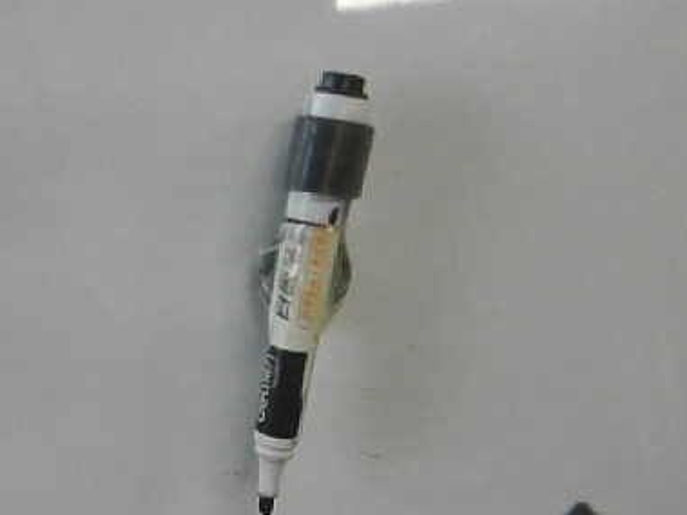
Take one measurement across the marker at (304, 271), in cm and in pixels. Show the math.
True size ≈ 14.1 cm
Edge pixels: (264, 513), (337, 73)
Size in pixels = √((337 - 264)² + (513 - 73)²) = 446 px
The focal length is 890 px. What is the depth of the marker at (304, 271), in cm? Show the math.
Distance from the camera = focal length · true size / size in pixels = 890 · 14.1 / 446 = 28.1 cm
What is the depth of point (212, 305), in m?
0.295
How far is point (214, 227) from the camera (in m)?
0.286
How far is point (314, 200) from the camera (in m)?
0.259
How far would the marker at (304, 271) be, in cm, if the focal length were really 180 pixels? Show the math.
Distance from the camera = focal length · true size / size in pixels = 180 · 14.1 / 446 = 5.7 cm
